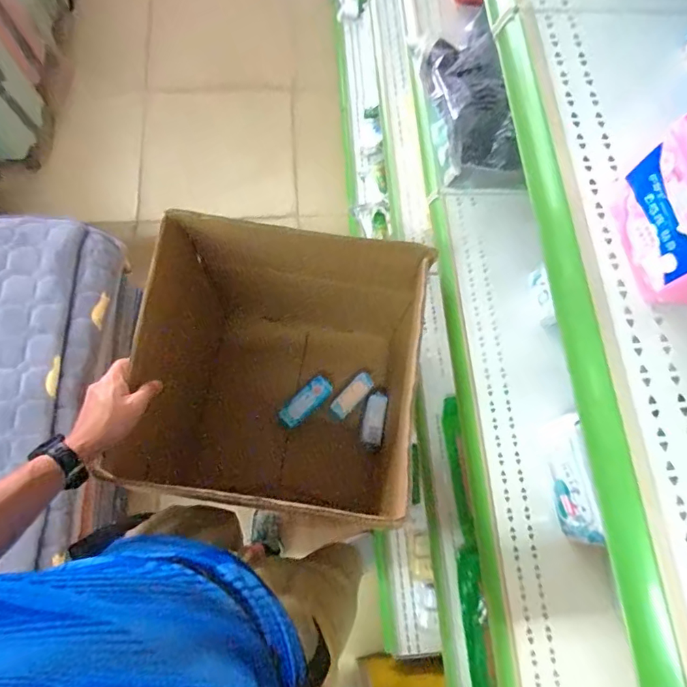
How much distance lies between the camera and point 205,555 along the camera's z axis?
527mm

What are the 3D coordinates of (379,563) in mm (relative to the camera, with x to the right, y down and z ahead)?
(100, 618, 1285)

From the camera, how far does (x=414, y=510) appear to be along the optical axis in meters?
1.25

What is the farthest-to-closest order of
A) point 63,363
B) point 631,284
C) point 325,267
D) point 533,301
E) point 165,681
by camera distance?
point 63,363 → point 325,267 → point 533,301 → point 631,284 → point 165,681

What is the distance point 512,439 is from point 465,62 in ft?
2.02

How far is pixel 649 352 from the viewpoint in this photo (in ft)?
1.22

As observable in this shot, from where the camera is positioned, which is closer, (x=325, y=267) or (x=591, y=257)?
(x=591, y=257)

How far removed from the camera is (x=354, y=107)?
168.2 centimetres

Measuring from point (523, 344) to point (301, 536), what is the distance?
0.94 metres

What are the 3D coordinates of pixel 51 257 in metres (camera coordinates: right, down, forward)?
(-0.661, -0.194, 1.039)

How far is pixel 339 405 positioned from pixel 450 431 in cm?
24.2

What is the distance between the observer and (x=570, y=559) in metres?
0.61

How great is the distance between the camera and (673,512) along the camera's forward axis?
33.6cm

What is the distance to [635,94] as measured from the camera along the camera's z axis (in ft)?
1.49

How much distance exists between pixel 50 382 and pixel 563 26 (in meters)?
1.09

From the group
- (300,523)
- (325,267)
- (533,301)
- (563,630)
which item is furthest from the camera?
(300,523)

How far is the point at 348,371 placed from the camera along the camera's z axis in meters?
1.10

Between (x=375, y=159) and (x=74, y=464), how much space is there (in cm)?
135.4

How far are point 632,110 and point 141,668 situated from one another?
0.61 m

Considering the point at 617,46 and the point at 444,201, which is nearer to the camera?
the point at 617,46

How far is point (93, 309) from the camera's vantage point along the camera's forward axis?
1060mm

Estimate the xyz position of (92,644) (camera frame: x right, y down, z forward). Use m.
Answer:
(-0.153, 0.183, 0.279)

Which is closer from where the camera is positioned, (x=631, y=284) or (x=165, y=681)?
(x=165, y=681)
